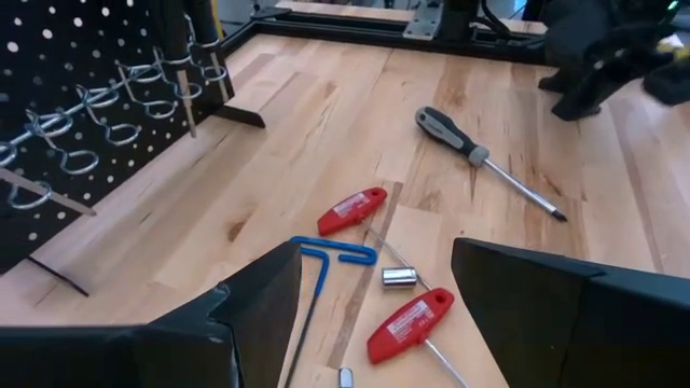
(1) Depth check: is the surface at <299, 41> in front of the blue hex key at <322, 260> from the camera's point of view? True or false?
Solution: false
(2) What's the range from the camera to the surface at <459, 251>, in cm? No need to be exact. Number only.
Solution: 10
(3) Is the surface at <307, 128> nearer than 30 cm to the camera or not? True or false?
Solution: false
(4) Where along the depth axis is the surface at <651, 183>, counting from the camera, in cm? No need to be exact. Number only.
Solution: 36
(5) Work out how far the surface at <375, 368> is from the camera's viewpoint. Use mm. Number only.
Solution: 241
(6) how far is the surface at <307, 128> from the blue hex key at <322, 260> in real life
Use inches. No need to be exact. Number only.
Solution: 8
